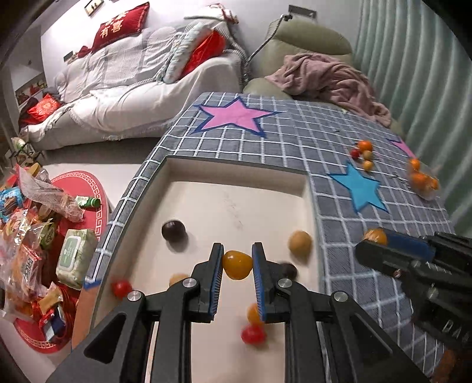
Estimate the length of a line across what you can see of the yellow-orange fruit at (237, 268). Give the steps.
Real span ≈ 2.0 cm
Edges: (237, 250), (237, 280)
Apparent span = 280 - 250 = 30 px
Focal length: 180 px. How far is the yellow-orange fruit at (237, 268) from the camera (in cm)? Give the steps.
Distance from the camera = focal length * real span / apparent span = 180 * 2.0 / 30 = 12.0 cm
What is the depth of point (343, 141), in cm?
37.2
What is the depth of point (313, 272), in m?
0.168
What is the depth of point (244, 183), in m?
0.259
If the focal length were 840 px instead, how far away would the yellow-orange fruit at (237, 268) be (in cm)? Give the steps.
Distance from the camera = focal length * real span / apparent span = 840 * 2.0 / 30 = 56.0 cm
